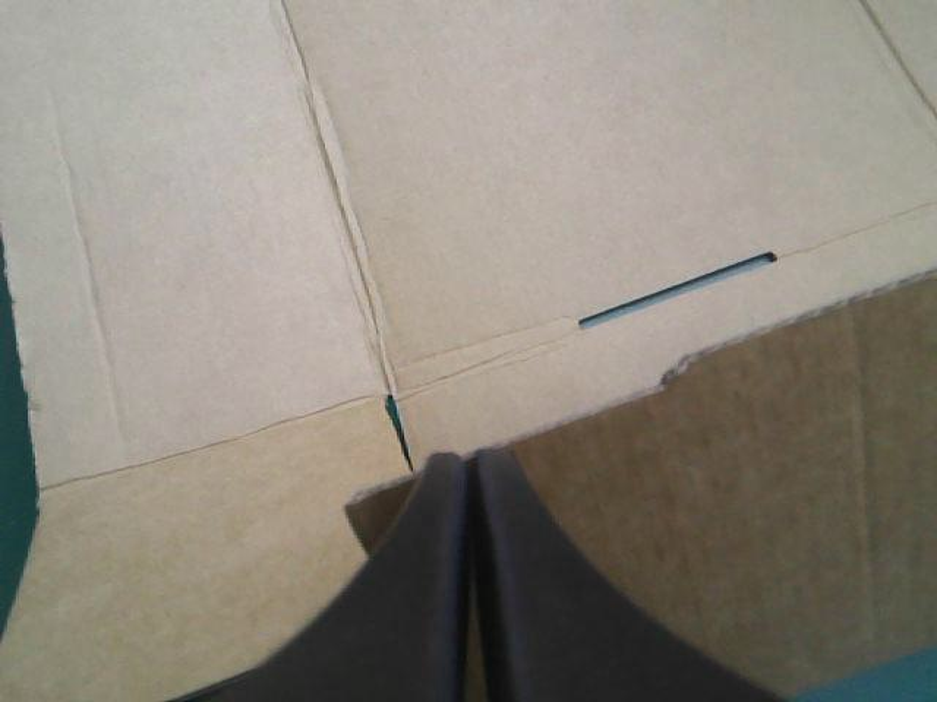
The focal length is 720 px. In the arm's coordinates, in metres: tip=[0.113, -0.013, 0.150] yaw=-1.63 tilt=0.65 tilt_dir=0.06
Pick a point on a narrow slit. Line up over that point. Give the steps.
Narrow slit: at (763, 259)
Spot straight below the gripper: (499, 512)
Offset right in the picture ~ 0.078 m
Offset up in the picture ~ 0.068 m
Picture right, in the arm's axes = (cos(yaw), sin(yaw)) = (cos(-1.63), sin(-1.63)) = (-0.059, -0.998)
Picture up, in the arm's axes = (-sin(yaw), cos(yaw)) = (0.998, -0.059)
Move = offset right * picture right + offset up * picture up = 0.078 * (-0.059, -0.998) + 0.068 * (0.998, -0.059) = (0.063, -0.082) m
New position = tip + move = (0.113, -0.013) + (0.063, -0.082) = (0.176, -0.095) m
Length of the move = sqrt(0.063**2 + (-0.082)**2) = 0.103 m
Lined up before moving (within 0.02 m)? 0.103 >= 0.02, so no
